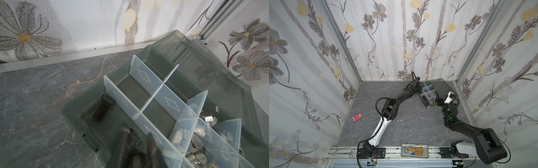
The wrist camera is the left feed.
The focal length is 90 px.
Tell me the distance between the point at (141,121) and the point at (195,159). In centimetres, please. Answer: roughly 11.0 centimetres
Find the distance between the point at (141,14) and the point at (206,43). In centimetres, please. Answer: roughly 36.0 centimetres
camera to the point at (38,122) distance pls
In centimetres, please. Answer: roughly 13.9 centimetres
